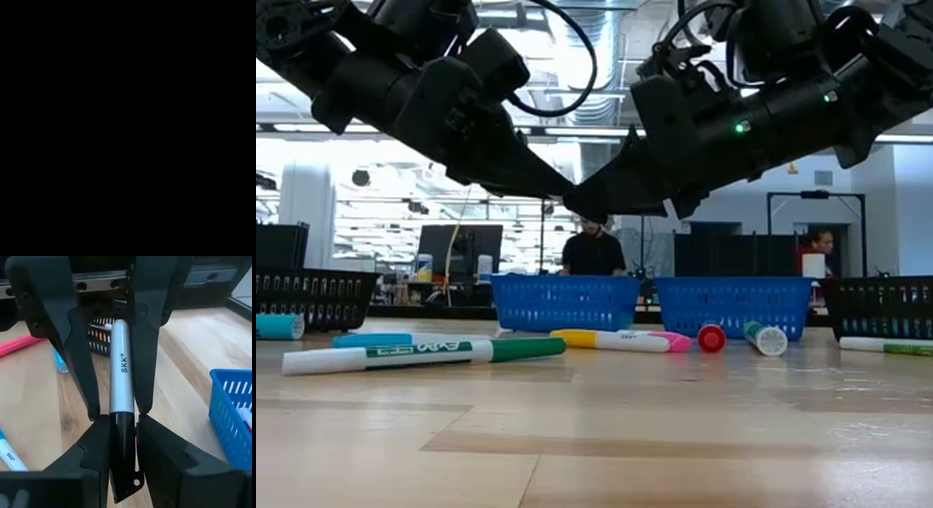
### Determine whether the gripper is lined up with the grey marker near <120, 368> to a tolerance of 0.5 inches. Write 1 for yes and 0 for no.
0

